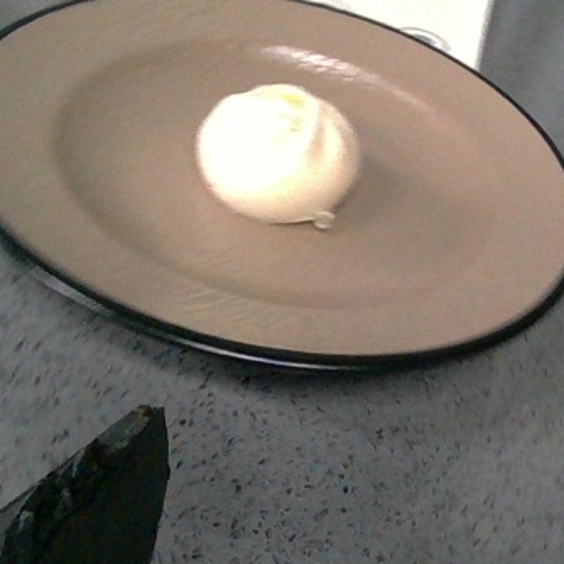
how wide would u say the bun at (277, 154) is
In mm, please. 56 millimeters
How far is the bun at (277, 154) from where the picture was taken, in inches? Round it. 9 inches
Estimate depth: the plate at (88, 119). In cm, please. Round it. 24 centimeters
